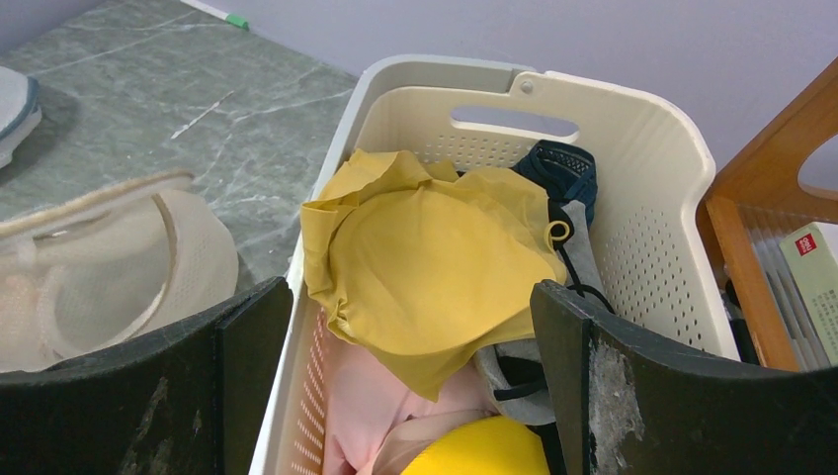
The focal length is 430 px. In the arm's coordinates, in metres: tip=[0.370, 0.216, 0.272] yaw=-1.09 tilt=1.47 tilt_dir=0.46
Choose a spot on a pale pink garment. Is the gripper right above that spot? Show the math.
Pale pink garment: pixel (374, 403)
Where the gripper would land: (397, 364)
Offset right in the picture ≈ -0.011 m
Offset up in the picture ≈ -0.008 m
Picture right, in the arm's axes = (cos(yaw), sin(yaw)) = (cos(-1.09), sin(-1.09)) = (0.462, -0.887)
Picture up, in the arm's axes = (-sin(yaw), cos(yaw)) = (0.887, 0.462)
Move = offset right × picture right + offset up × picture up = -0.011 × (0.462, -0.887) + (-0.008) × (0.887, 0.462) = (-0.012, 0.006) m
New position = tip + move = (0.370, 0.216) + (-0.012, 0.006) = (0.358, 0.222) m
Distance to move = √((-0.012)² + 0.006²) = 0.013 m
Lined up (within 0.02 m)? 0.013 < 0.02, so yes
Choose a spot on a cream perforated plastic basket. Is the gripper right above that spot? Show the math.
Cream perforated plastic basket: pixel (638, 134)
Where the gripper would land: (397, 364)
Offset right in the picture ≈ 0.195 m
Offset up in the picture ≈ 0.203 m
Picture right, in the arm's axes = (cos(yaw), sin(yaw)) = (cos(-1.09), sin(-1.09)) = (0.462, -0.887)
Picture up, in the arm's axes = (-sin(yaw), cos(yaw)) = (0.887, 0.462)
Move = offset right × picture right + offset up × picture up = 0.195 × (0.462, -0.887) + 0.203 × (0.887, 0.462) = (0.270, -0.079) m
New position = tip + move = (0.370, 0.216) + (0.270, -0.079) = (0.640, 0.137) m
Distance to move = √(0.270² + (-0.079)²) = 0.281 m
Lined up (within 0.02 m)? 0.281 ≥ 0.02, so no
